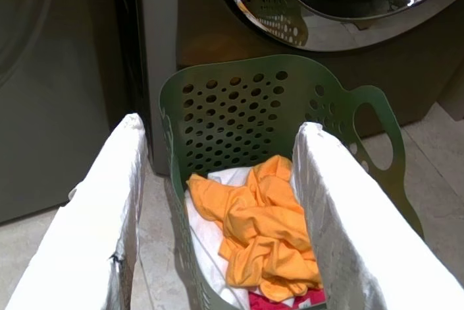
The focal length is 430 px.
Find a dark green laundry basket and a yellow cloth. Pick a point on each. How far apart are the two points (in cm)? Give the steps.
Dark green laundry basket: at (238, 104), depth ~ 72.3 cm
Yellow cloth: at (256, 211), depth ~ 63.4 cm
Offset across the image ~ 17.0 cm
Depth offset = 72.3 - 63.4 = 8.9 cm
Distance = sqrt(offset across the image**2 + depth offset**2) = sqrt(17.0**2 + 8.9**2) = 19.2 cm
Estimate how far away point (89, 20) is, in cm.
56.4
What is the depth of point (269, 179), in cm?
69.8
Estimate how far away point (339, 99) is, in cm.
62.9
